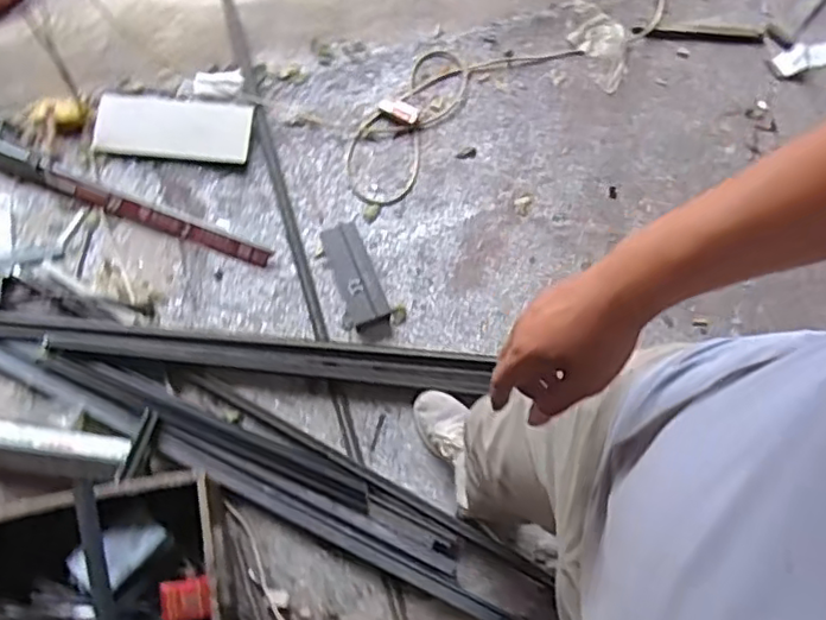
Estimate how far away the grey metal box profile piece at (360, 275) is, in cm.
146.7
